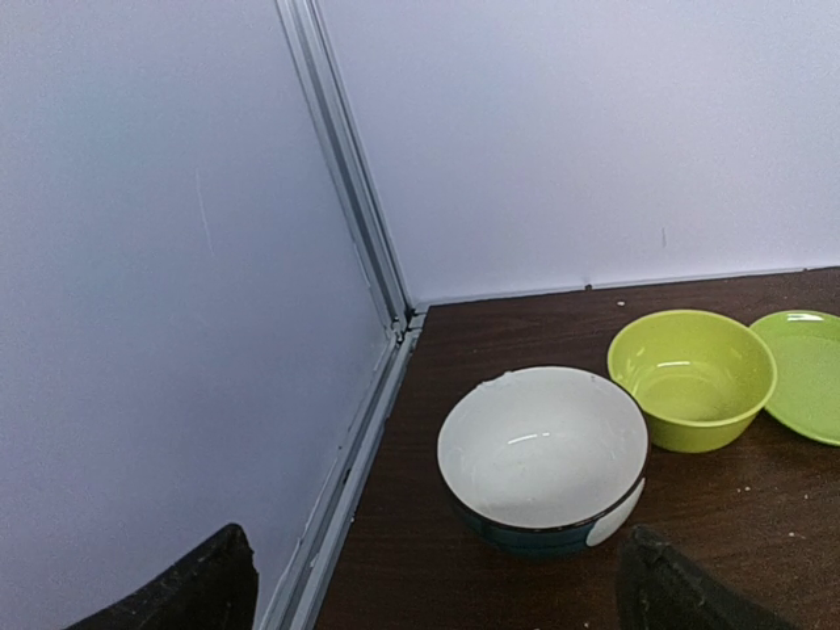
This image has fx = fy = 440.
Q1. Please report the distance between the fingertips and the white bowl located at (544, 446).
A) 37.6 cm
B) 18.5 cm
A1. B) 18.5 cm

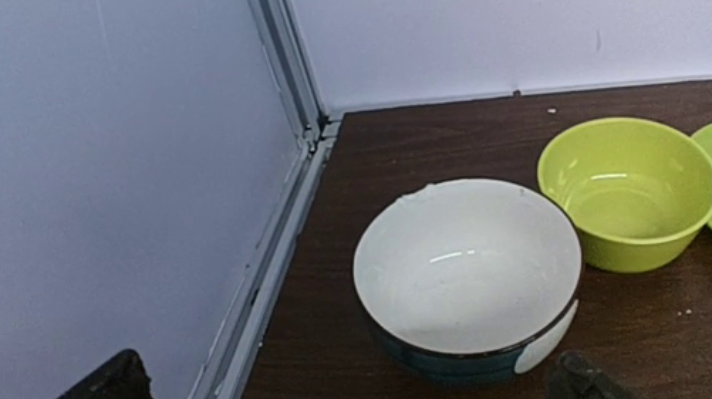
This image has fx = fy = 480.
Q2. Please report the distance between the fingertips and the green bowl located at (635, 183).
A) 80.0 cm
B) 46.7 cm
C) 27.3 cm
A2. C) 27.3 cm

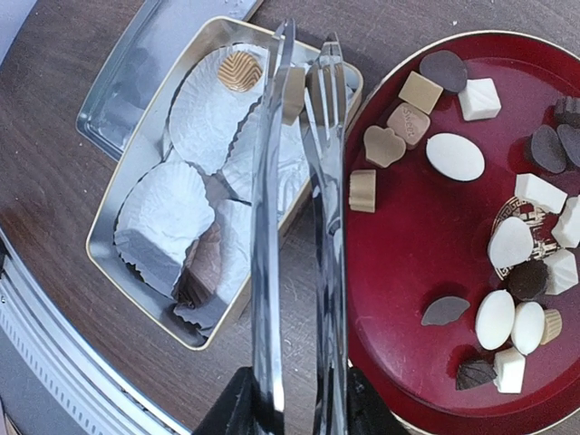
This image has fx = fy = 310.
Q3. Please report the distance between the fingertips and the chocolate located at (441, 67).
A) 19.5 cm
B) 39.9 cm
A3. A) 19.5 cm

